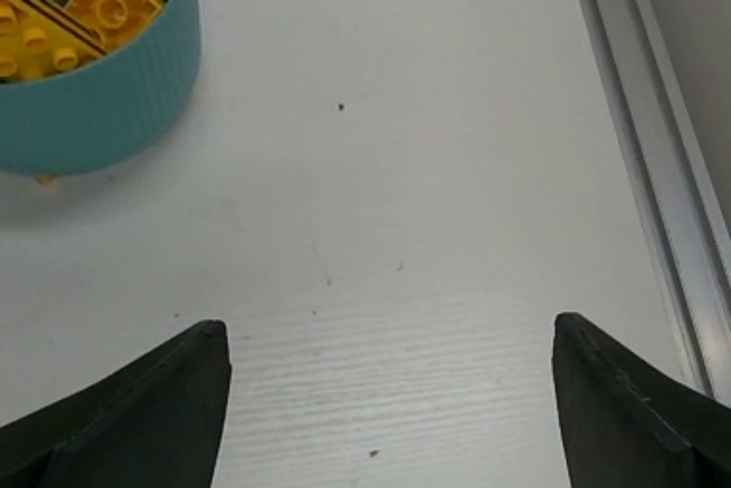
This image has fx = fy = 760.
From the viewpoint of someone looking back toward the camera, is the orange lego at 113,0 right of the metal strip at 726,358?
Yes
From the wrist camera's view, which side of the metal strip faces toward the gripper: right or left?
Left
